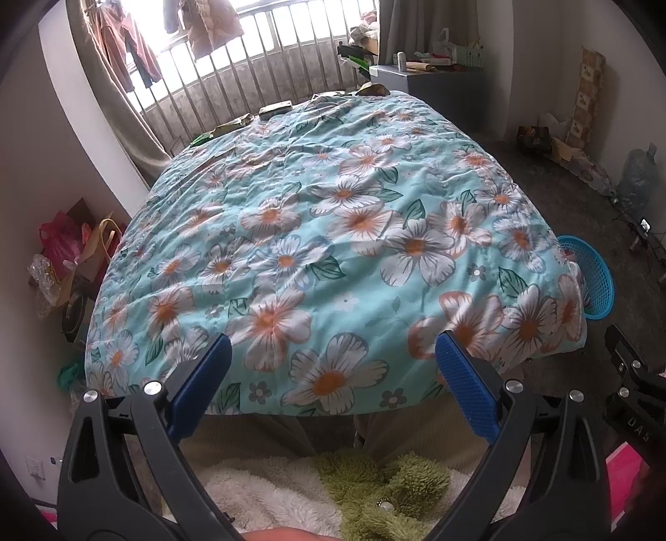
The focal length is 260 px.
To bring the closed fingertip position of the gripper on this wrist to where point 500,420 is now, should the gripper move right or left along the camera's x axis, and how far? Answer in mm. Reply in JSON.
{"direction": "right", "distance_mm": 50}

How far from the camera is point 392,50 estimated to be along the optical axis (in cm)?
102.5

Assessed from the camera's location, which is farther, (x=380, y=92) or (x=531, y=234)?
(x=380, y=92)

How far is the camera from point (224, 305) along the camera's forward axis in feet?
0.674

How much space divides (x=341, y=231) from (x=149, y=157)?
59.60 inches

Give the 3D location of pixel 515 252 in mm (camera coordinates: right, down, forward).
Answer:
(163, -12, 188)

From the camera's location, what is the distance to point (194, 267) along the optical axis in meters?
0.243

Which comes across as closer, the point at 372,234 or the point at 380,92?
the point at 372,234

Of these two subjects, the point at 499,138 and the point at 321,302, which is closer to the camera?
the point at 321,302

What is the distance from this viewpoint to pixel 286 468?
0.167 m

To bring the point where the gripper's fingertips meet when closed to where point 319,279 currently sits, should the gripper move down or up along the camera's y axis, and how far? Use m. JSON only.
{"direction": "up", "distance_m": 0.024}

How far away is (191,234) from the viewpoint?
27.1 cm

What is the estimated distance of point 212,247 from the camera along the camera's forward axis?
25.3 cm

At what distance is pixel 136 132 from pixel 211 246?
139.3cm

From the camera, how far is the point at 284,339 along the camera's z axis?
0.577 ft

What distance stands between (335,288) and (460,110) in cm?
145.0

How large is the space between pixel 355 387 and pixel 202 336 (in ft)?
0.426

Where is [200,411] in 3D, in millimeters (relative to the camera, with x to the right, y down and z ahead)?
(-48, 53, 73)

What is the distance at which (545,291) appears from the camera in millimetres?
159

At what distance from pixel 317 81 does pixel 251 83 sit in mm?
616

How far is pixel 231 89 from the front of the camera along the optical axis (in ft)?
5.745

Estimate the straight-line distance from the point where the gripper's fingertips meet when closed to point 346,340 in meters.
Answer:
0.043

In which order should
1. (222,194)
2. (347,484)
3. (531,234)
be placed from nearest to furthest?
(347,484) < (531,234) < (222,194)

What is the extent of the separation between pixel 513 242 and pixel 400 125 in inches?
10.42

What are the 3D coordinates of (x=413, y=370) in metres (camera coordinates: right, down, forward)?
(0.053, 0.071, 0.157)

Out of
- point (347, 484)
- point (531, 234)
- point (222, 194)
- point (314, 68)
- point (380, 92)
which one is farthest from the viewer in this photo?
point (314, 68)

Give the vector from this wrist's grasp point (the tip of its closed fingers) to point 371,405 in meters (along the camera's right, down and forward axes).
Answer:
(0.027, 0.065, 0.031)
